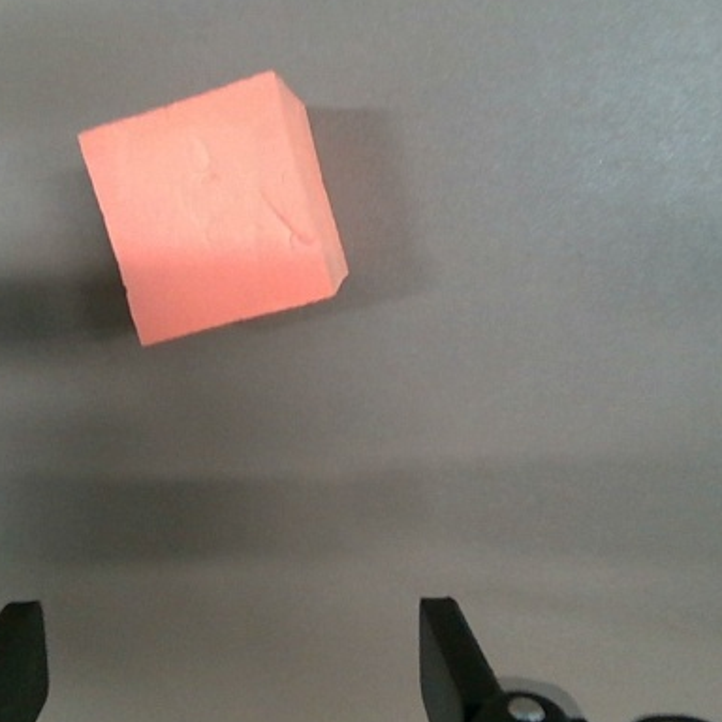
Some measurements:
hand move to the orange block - Left: 0.01 meters, up: 0.10 meters and forward: 0.04 meters.
